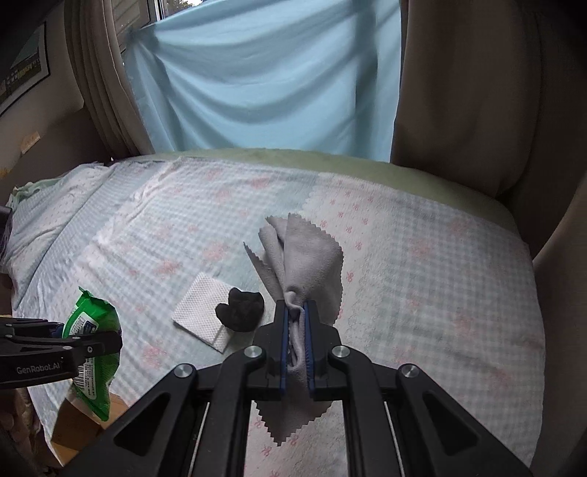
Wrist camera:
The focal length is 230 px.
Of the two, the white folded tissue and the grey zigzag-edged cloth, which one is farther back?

the white folded tissue

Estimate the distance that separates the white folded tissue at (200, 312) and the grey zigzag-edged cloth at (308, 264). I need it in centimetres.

24.0 centimeters

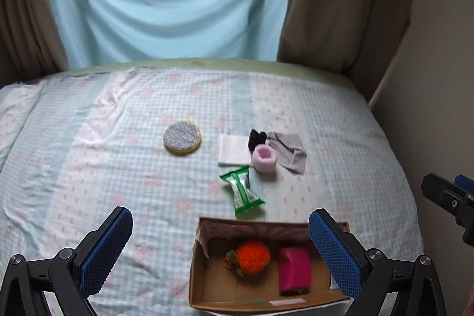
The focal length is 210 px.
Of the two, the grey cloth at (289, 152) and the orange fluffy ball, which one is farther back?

the grey cloth

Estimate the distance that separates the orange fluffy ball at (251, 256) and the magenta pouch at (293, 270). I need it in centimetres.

9.2 centimeters

